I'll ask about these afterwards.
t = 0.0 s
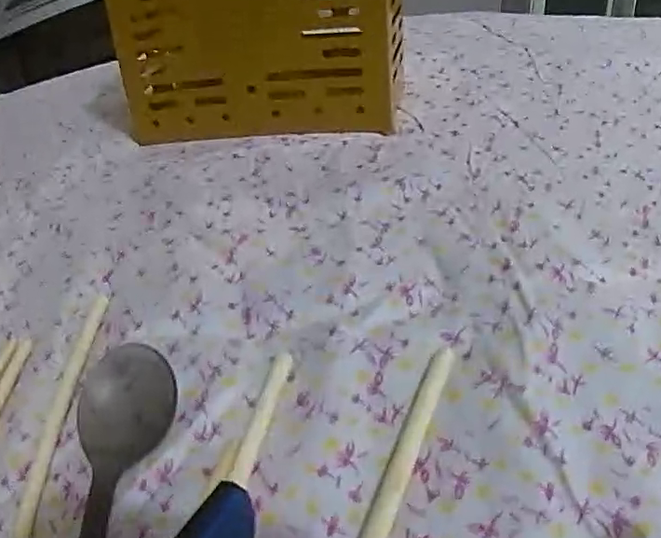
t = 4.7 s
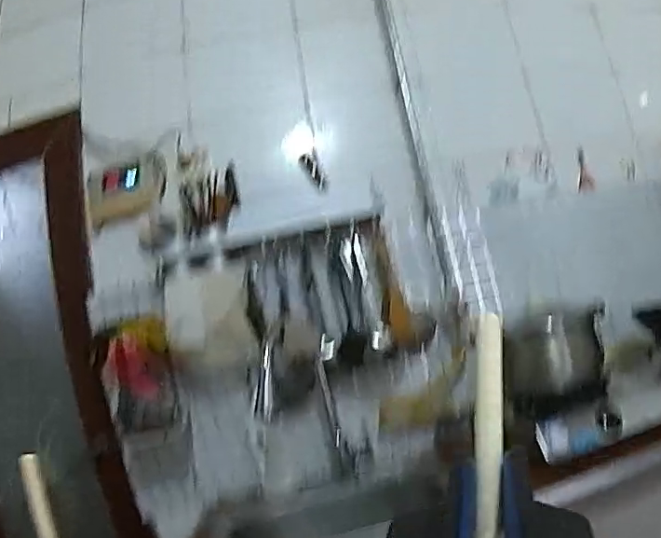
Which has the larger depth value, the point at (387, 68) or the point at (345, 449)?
the point at (387, 68)
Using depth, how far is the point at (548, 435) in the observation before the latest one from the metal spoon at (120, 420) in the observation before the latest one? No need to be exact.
13cm
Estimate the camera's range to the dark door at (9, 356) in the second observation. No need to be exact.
143cm
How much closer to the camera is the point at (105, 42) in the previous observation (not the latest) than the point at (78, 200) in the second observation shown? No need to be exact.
55cm
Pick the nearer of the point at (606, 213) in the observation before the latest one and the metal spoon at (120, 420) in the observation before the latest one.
the metal spoon at (120, 420) in the observation before the latest one
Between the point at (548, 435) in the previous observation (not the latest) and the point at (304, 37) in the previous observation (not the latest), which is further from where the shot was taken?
the point at (304, 37) in the previous observation (not the latest)
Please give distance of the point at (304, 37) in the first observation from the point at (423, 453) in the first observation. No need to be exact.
20cm
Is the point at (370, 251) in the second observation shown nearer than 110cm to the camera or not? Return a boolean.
false
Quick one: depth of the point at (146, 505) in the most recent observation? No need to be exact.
138cm
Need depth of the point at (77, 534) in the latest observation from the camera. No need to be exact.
137cm
